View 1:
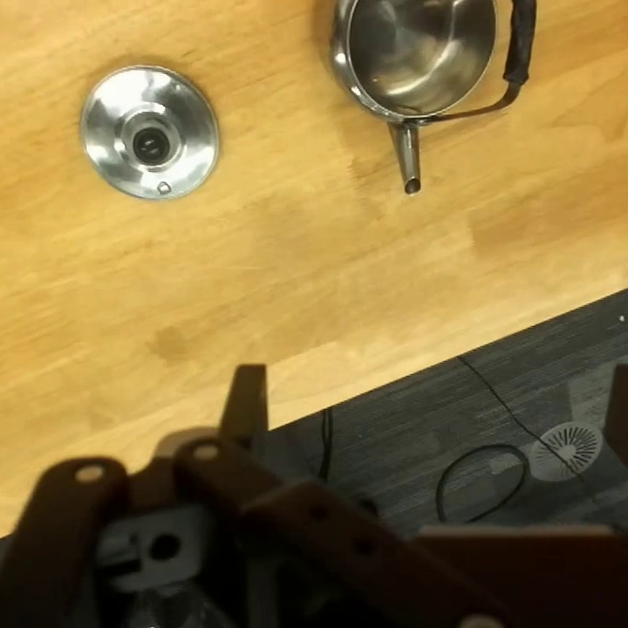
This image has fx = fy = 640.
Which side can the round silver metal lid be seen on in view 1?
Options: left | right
left
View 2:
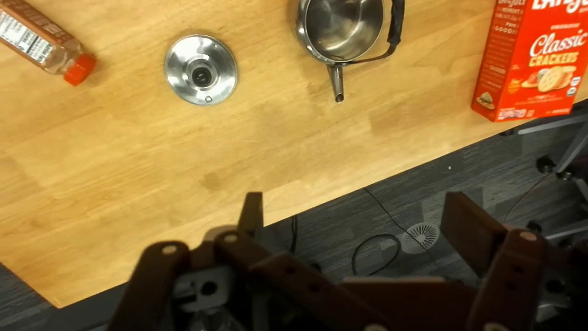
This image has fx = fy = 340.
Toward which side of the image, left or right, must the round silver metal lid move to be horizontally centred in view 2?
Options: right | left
right
